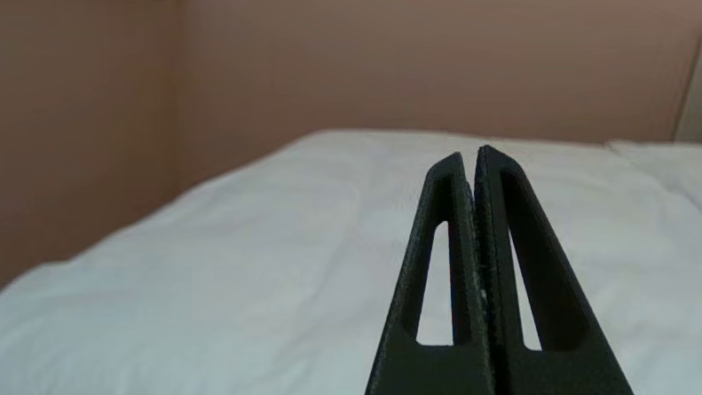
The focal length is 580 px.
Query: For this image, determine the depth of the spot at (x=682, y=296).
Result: roughly 0.76 metres
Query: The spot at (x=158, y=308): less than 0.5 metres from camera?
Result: no
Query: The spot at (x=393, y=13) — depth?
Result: roughly 2.60 metres
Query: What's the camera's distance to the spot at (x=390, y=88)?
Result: roughly 2.71 metres
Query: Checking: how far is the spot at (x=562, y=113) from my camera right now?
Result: roughly 2.65 metres
